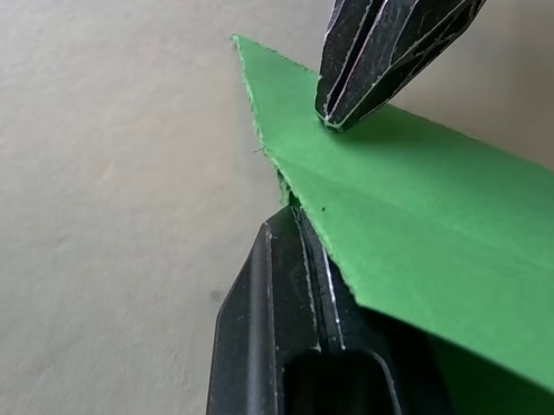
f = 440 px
Operator: Kindly provide the distance between the surface at [97, 101] and the surface at [448, 224].
[A] 0.058 m
[B] 0.091 m
[C] 0.145 m
[D] 0.230 m
Robot: [B]
Operator: Kindly provide the distance between the surface at [350, 164] and the surface at [155, 120].
[A] 0.032 m
[B] 0.081 m
[C] 0.051 m
Robot: [C]
Operator: Kindly provide the distance between the surface at [548, 170] and the surface at [18, 130].
[A] 0.076 m
[B] 0.139 m
[C] 0.042 m
Robot: [B]
Operator: Tell me which of the surface at [18, 130] and the surface at [261, 258] sits nearer to the lens.
[A] the surface at [261, 258]
[B] the surface at [18, 130]
Robot: [A]
